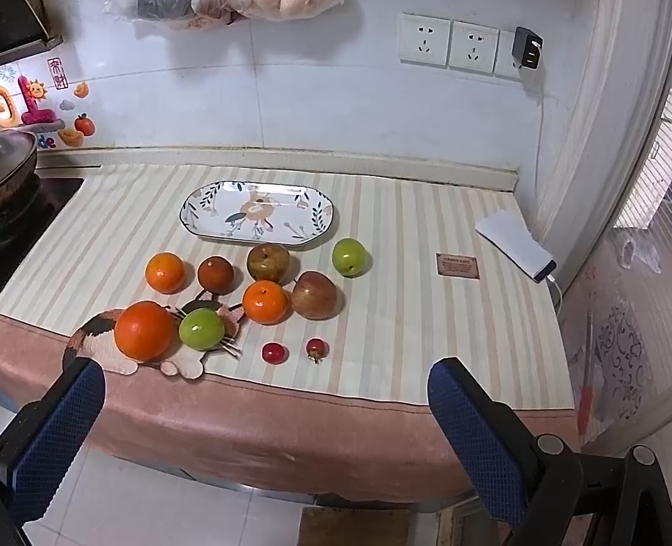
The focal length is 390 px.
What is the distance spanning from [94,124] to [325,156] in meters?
0.558

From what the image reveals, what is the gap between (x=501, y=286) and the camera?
625 millimetres

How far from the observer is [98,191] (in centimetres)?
75.5

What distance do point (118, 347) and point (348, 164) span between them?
56.6 centimetres

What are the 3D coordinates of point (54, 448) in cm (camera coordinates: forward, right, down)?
(7.0, -6.6, 4.5)

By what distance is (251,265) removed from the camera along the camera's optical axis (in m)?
0.572

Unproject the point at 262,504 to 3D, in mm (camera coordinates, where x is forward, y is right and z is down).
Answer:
(1038, -194, 717)

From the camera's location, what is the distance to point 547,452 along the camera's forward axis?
0.241ft

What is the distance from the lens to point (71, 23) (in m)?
0.545

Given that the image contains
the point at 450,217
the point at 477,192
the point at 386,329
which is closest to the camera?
the point at 386,329

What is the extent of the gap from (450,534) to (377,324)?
32.46 inches

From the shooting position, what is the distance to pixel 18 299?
543 mm

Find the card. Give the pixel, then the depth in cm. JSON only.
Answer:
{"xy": [456, 264], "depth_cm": 65.5}

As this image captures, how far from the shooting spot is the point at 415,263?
650 millimetres

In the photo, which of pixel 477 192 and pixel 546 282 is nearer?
pixel 546 282

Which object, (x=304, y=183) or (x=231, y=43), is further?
(x=304, y=183)

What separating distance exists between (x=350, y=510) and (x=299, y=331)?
63.0 centimetres

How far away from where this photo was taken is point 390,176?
31.82 inches
